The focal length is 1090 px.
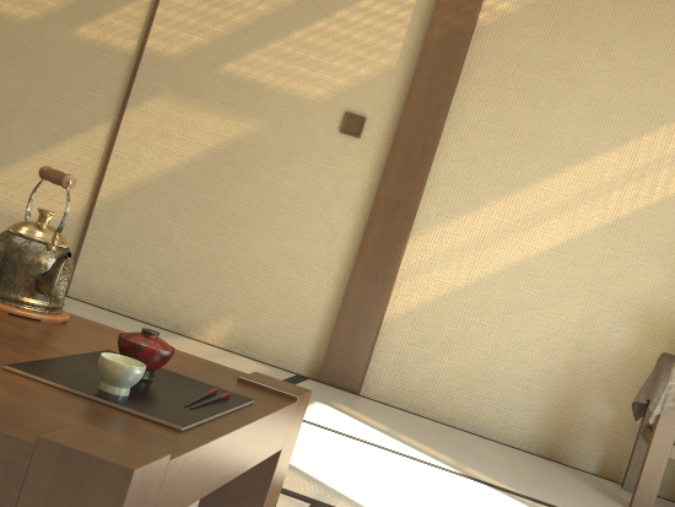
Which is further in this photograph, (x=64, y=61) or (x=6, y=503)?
(x=64, y=61)

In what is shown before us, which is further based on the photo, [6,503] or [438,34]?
[438,34]

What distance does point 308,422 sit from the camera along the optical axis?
3.84 metres

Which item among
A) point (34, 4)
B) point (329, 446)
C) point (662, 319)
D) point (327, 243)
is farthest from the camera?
point (34, 4)

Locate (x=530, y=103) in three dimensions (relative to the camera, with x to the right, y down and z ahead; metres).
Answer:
(0.86, -0.67, 4.79)

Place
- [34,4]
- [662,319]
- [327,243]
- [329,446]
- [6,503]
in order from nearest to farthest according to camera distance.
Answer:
[6,503] → [329,446] → [662,319] → [327,243] → [34,4]

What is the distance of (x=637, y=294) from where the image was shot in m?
4.67

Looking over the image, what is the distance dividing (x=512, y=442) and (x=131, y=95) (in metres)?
2.37

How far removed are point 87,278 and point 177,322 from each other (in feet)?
1.58

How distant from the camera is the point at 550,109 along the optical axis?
4768mm

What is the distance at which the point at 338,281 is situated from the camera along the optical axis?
4.94 m

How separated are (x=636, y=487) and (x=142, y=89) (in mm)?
2836

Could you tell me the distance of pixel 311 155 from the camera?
498 centimetres

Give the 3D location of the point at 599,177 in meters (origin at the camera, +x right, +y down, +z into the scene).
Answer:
(1.15, -0.33, 4.72)

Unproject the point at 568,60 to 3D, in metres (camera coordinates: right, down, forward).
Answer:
(1.02, -0.85, 4.76)

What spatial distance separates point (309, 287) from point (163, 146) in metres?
0.96

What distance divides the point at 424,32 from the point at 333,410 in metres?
1.78

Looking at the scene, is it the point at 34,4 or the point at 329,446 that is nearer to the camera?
the point at 329,446

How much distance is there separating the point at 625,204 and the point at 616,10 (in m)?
0.86

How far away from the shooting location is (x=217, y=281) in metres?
5.04

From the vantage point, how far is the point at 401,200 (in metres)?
4.81

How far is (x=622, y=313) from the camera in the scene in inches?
184

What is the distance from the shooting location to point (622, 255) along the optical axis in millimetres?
4689
